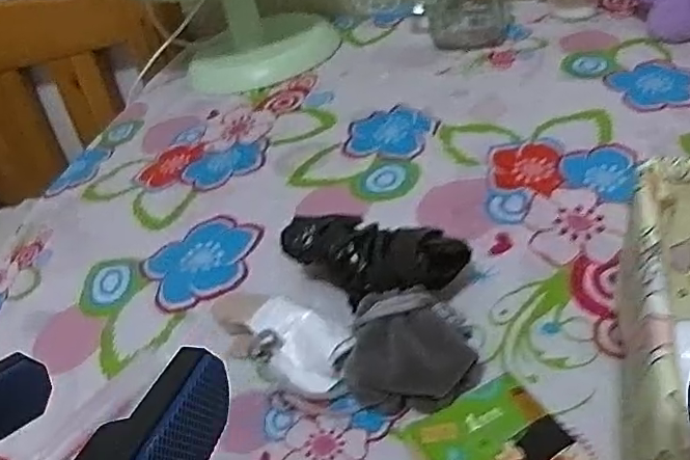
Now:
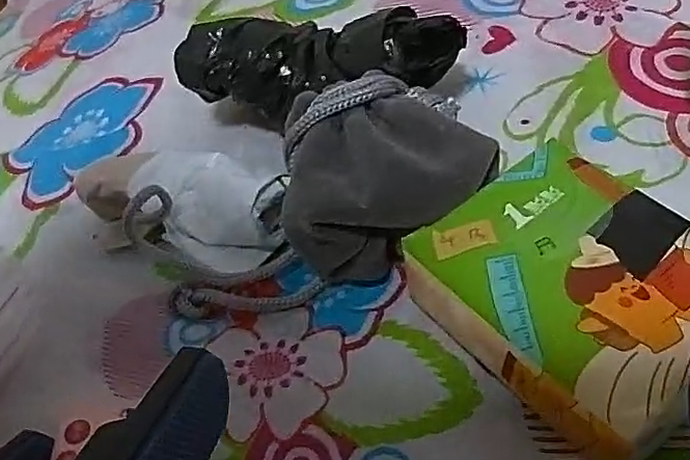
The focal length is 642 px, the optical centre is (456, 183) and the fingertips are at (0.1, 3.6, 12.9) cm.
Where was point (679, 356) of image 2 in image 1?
out of view
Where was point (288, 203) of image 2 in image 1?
[349, 359]
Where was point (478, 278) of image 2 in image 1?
[442, 457]
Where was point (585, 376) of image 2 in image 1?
out of view
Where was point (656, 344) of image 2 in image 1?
out of view
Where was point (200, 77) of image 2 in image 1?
[297, 254]
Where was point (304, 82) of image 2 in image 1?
[366, 272]
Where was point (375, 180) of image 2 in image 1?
[400, 365]
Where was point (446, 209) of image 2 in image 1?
[435, 397]
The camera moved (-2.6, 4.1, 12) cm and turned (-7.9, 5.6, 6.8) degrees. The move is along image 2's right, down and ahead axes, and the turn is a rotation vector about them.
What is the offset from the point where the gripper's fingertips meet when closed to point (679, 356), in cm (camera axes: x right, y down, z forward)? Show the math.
Match in image 1: out of view, so can't triangulate
Depth ~ 11.7 cm
Right of the camera ~ 4.4 cm
Down from the camera ~ 3.4 cm
Offset = (right, down, depth) - fingertips = (4.4, 3.4, 11.7) - (0.1, 3.6, 12.9) = (4.3, -0.2, -1.2) cm
Would the fingertips close on that exact spot? maybe
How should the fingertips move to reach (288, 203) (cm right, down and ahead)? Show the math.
Match in image 1: (349, 359)
Lens distortion: too large to triangulate
Depth ~ 16.2 cm
Right of the camera = (x - centre x) * depth / focal length = (288 - 456) * 16.2 / 642 = -4.2 cm
Down from the camera = (y - centre y) * depth / focal length = (203 - 183) * 16.2 / 642 = 0.5 cm
Offset = (right, down, depth) - fingertips = (-4.2, 0.5, 16.2) - (0.1, 3.6, 12.9) = (-4.3, -3.1, 3.3) cm
Would the fingertips close on that exact spot? no
